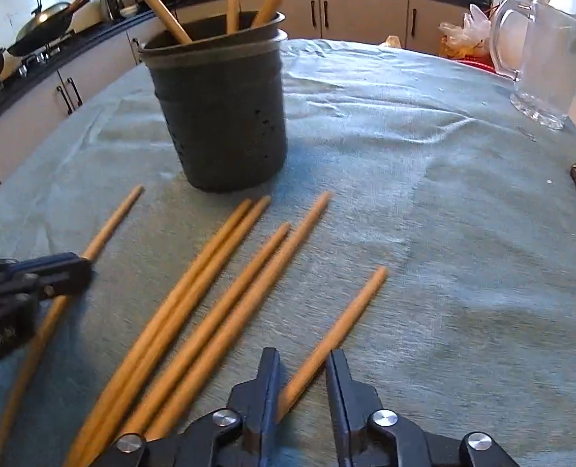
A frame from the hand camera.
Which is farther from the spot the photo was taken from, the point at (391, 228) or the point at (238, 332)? the point at (391, 228)
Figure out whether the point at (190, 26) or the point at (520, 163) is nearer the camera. the point at (190, 26)
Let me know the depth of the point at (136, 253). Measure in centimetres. 17.5 cm
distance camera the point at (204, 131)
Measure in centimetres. 16.5 cm
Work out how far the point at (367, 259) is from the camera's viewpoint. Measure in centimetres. 15.8 cm
